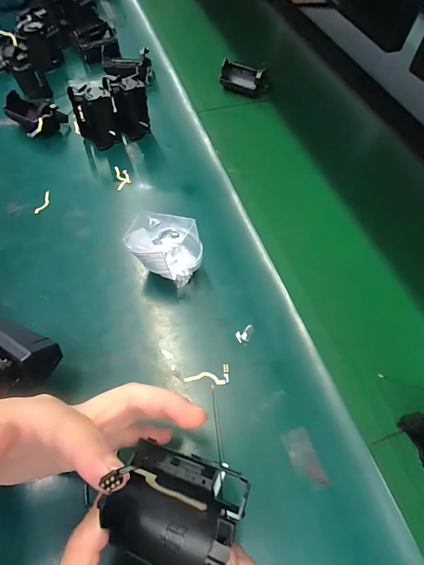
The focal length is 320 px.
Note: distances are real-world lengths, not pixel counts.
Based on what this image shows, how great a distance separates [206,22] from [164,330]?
3.005ft

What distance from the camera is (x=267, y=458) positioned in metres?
0.26

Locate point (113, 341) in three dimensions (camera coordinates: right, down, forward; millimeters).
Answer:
(-95, 58, 306)

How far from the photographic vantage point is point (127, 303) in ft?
1.07

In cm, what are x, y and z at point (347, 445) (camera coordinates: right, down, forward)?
(11.2, 13.5, 26.3)

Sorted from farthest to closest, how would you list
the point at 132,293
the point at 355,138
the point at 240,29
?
the point at 240,29, the point at 355,138, the point at 132,293

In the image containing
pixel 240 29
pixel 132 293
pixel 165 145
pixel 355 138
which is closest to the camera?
pixel 132 293

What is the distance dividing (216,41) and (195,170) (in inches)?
26.96

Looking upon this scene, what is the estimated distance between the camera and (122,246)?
36.0 cm

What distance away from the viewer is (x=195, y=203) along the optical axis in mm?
381

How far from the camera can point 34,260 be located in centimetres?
35.2

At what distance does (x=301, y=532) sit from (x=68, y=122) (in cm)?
56.1

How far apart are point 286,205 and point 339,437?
263mm

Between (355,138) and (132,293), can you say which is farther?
(355,138)

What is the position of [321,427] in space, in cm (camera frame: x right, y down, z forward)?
(9.3, 12.3, 26.8)

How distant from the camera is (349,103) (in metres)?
0.58

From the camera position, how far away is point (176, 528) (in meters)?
0.18

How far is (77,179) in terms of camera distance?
420 mm

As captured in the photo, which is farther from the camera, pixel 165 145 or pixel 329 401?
pixel 165 145

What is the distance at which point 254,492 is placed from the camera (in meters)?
0.25

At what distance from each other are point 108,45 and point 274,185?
0.42 metres

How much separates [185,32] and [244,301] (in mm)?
909
